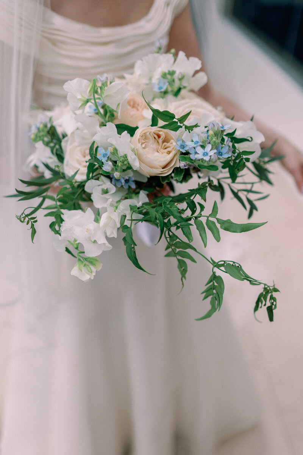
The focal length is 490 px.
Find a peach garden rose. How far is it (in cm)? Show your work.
Pixel: (155, 151)
Endpoints: (144, 127), (166, 174)
Size in pixels = sqrt((166 - 144)**2 + (174 - 127)**2) = 52 px
Actual size ~ 7.6 cm
Distance from the camera = focal length * actual size / size in pixels = 490 * 7.6 / 52 = 71.6 cm
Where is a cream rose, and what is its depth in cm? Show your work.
Pixel: (195, 109)
Endpoints: (168, 105), (223, 114)
Size in pixels = sqrt((223 - 168)**2 + (114 - 105)**2) = 56 px
Actual size ~ 9.0 cm
Distance from the camera = focal length * actual size / size in pixels = 490 * 9.0 / 56 = 78.8 cm
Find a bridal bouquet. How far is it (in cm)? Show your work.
Pixel: (142, 168)
Endpoints: (32, 134), (266, 196)
Size in pixels = sqrt((266 - 32)**2 + (196 - 134)**2) = 242 px
Actual size ~ 36.9 cm
Distance from the camera = focal length * actual size / size in pixels = 490 * 36.9 / 242 = 74.7 cm
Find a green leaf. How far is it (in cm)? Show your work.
Pixel: (238, 226)
Endpoints: (217, 222), (265, 223)
Size in pixels = sqrt((265 - 217)**2 + (223 - 222)**2) = 48 px
Actual size ~ 6.5 cm
Distance from the camera = focal length * actual size / size in pixels = 490 * 6.5 / 48 = 66.4 cm
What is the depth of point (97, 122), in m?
0.755
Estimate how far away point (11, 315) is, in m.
1.059
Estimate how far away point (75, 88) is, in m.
0.740
